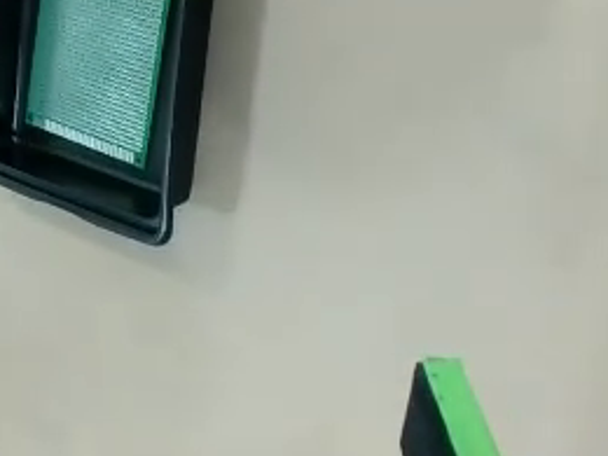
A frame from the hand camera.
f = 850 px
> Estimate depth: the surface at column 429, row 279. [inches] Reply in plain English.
The range from the camera to the surface at column 429, row 279 is 12.2 in.
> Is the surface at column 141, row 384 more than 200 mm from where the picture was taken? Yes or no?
yes
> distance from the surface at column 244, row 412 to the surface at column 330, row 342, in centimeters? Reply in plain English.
distance from the surface at column 244, row 412 to the surface at column 330, row 342 is roughly 5.9 cm
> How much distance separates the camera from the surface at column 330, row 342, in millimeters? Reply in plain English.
The camera sees the surface at column 330, row 342 at a depth of 336 mm.
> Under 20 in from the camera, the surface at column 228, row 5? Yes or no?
yes
